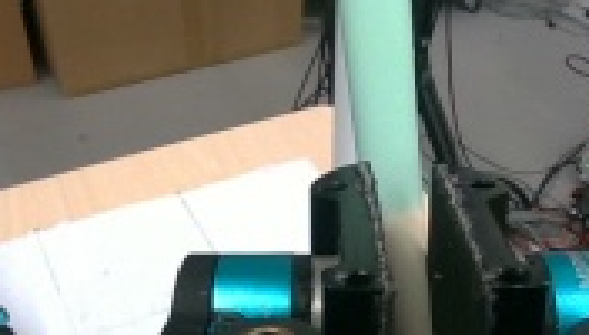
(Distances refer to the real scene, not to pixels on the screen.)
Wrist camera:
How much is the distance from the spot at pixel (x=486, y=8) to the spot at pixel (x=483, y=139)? 0.83 meters
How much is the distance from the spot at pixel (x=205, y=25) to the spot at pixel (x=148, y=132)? 0.36 meters
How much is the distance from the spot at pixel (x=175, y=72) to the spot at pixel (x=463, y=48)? 0.91 meters
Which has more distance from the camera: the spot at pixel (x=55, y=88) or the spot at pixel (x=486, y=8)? the spot at pixel (x=486, y=8)
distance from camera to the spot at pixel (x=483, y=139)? 1.92 meters
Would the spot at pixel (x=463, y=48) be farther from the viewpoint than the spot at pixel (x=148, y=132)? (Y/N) Y
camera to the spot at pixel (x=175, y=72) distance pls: 2.13 meters
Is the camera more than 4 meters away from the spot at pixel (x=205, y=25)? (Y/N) N
